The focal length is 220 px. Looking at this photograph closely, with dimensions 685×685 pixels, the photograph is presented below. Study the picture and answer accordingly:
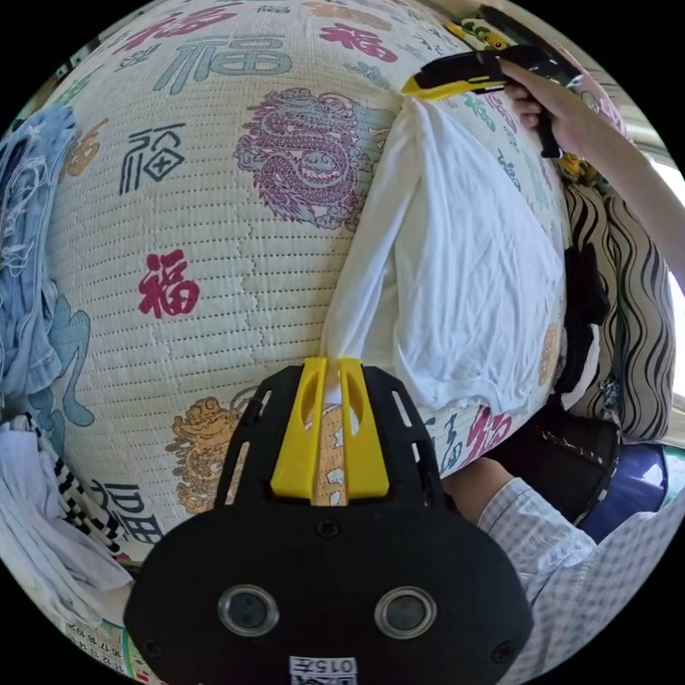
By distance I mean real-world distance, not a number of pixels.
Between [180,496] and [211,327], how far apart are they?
0.164 m

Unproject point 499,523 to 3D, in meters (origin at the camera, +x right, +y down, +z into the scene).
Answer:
(0.354, 0.389, 0.306)

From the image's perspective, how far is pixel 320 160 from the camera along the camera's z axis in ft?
0.491

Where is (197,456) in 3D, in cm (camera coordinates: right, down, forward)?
(-12.4, 9.6, 14.8)

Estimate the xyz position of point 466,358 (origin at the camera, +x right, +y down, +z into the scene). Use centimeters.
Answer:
(14.8, 1.8, 23.9)

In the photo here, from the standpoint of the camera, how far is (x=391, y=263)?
0.600 ft

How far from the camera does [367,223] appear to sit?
16.3 cm

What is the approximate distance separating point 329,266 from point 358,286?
1.16 inches

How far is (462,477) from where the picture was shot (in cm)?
46.6

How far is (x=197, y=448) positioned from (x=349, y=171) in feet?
0.887

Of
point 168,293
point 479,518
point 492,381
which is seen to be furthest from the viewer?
point 479,518

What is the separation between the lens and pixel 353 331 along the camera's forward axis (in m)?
0.169

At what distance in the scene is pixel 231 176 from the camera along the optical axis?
126 millimetres

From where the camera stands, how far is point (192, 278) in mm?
131

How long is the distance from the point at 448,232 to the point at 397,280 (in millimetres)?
76

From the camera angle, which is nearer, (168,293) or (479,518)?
(168,293)

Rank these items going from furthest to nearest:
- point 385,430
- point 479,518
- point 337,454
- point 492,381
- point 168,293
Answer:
1. point 479,518
2. point 492,381
3. point 337,454
4. point 168,293
5. point 385,430

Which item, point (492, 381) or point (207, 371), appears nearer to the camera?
point (207, 371)

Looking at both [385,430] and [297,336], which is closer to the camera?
[385,430]

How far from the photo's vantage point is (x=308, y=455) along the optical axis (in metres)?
0.068

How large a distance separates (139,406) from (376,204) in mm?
251

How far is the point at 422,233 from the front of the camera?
0.171 m

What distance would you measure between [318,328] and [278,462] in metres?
0.123
